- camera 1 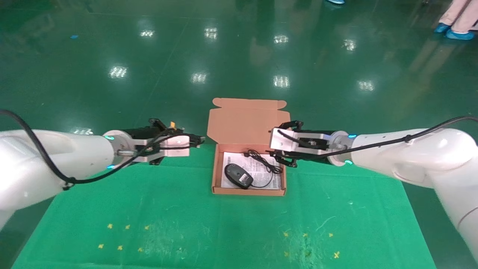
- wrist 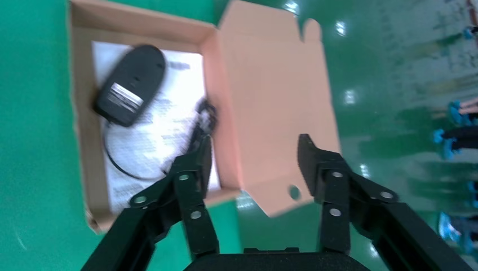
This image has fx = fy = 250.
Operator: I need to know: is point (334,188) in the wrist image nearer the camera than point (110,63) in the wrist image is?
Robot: yes
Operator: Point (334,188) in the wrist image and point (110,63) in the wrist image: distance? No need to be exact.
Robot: 28 centimeters
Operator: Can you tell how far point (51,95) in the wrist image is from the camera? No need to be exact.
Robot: 26 centimeters
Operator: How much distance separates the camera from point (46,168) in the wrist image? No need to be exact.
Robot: 25 centimeters
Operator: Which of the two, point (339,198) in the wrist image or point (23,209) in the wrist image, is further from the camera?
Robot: point (23,209) in the wrist image
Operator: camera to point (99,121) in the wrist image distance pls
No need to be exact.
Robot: 27 centimeters
